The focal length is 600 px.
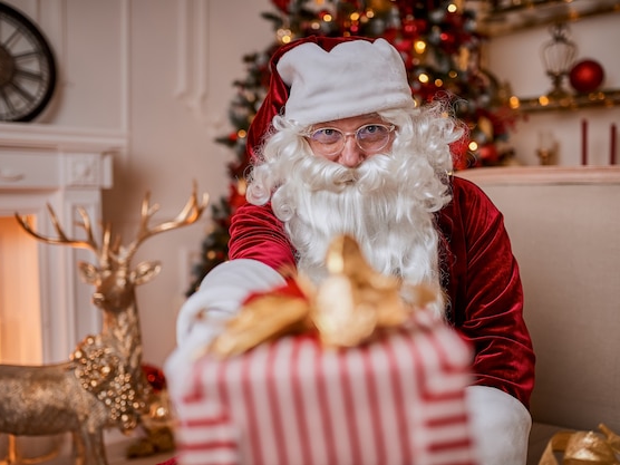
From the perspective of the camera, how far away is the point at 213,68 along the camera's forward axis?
10.9 ft

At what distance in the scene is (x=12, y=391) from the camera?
5.77ft

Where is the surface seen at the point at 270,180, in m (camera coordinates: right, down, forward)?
(-0.09, -0.11, 1.31)

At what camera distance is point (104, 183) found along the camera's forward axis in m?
2.64

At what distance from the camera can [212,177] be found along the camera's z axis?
3.38 m

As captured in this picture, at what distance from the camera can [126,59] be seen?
2.92 meters

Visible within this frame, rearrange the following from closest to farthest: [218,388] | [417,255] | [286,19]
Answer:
[218,388]
[417,255]
[286,19]

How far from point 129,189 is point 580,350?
2.20m

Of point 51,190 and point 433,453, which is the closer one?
point 433,453

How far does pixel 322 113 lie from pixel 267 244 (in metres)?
0.29

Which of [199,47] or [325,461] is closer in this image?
[325,461]

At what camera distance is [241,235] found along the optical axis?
1.19 meters

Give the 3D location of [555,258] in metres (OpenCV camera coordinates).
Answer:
(0.69, 0.07, 1.66)

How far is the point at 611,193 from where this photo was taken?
5.25ft

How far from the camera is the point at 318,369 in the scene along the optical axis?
581 mm

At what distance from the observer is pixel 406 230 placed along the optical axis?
4.08 ft

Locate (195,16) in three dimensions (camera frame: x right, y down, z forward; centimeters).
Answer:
(-61, -116, 322)

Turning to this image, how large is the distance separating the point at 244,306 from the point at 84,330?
86.1 inches

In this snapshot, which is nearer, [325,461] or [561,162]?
[325,461]

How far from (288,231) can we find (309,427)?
0.71m

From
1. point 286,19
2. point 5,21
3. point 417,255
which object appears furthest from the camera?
point 286,19

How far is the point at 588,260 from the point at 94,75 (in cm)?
227

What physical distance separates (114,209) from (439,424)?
2597mm
